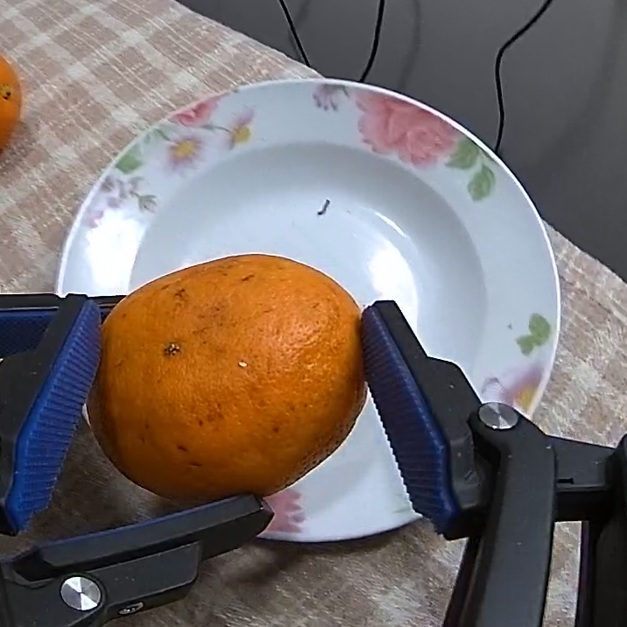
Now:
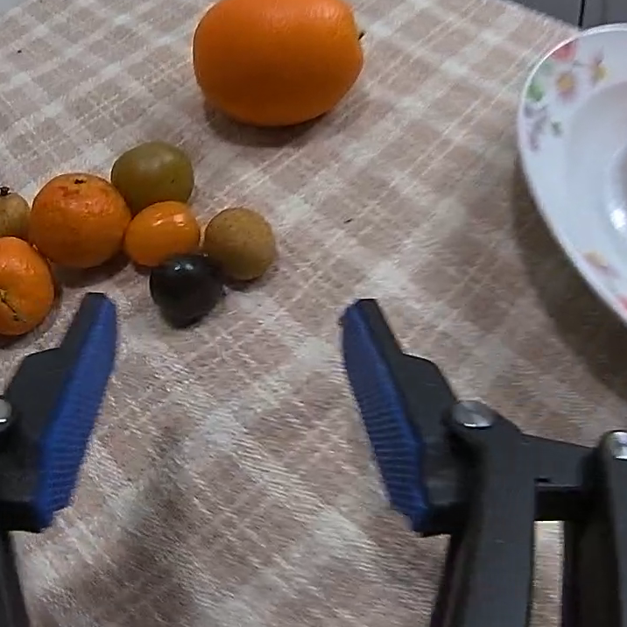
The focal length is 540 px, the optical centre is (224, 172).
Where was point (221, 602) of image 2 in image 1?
out of view
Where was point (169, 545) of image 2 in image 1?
out of view
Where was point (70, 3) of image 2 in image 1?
out of view
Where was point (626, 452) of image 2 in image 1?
on the gripper
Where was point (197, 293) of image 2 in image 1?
out of view
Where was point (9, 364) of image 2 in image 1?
out of view
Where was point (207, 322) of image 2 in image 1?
out of view
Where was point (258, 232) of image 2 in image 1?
out of view
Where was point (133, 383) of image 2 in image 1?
out of view
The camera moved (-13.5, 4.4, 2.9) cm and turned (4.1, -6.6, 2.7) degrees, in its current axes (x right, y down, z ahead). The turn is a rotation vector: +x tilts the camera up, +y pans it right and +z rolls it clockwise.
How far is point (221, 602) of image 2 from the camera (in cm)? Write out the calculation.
Same point in image 1: out of view, so can't triangulate
Estimated depth ≈ 11.8 cm
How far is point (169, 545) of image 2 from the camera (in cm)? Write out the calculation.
Same point in image 1: out of view, so can't triangulate
Estimated depth ≈ 13.2 cm
